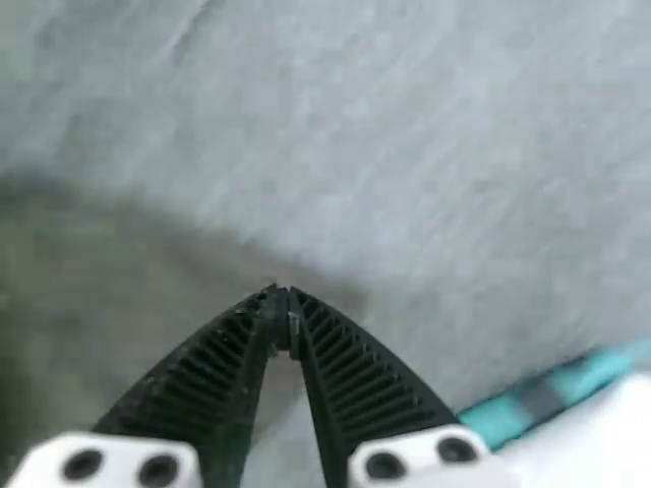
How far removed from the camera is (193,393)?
0.090 metres

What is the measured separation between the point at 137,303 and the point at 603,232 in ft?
0.582

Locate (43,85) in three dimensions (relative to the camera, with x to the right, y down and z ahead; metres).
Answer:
(-0.084, -0.046, 0.141)

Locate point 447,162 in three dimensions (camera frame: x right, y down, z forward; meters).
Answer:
(0.045, -0.027, 0.164)

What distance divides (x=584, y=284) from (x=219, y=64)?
0.161m

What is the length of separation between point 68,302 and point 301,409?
0.094 meters

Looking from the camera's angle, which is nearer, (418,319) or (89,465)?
(89,465)

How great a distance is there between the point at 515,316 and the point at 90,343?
161 millimetres

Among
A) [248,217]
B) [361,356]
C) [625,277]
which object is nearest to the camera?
[361,356]

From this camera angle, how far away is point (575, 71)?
0.535ft

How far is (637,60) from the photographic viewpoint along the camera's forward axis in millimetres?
165

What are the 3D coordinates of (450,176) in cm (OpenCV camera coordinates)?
(4.7, -2.2, 16.6)

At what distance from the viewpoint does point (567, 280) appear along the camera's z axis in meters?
0.184

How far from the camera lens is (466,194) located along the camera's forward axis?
0.554 feet

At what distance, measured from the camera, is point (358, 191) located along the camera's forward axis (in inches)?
6.41

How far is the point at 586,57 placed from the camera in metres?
0.162

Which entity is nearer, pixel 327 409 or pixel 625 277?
pixel 327 409

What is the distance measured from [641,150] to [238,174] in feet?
0.493

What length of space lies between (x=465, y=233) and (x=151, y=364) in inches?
4.94

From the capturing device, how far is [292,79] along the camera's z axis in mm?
150

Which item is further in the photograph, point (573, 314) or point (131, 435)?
point (573, 314)

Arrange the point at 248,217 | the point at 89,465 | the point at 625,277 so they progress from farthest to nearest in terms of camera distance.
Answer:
the point at 625,277, the point at 248,217, the point at 89,465

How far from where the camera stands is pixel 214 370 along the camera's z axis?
97mm
